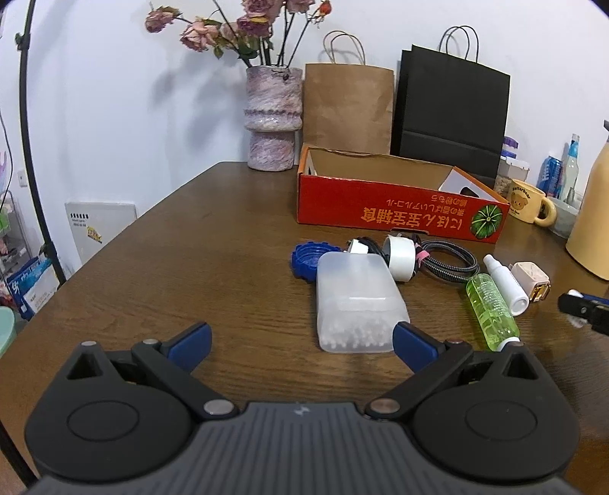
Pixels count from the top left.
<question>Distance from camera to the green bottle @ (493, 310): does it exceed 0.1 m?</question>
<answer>yes</answer>
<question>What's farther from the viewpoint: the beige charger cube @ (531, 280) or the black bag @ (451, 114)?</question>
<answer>The black bag is deeper.</answer>
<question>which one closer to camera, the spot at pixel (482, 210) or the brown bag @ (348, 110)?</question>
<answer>It's the spot at pixel (482, 210).</answer>
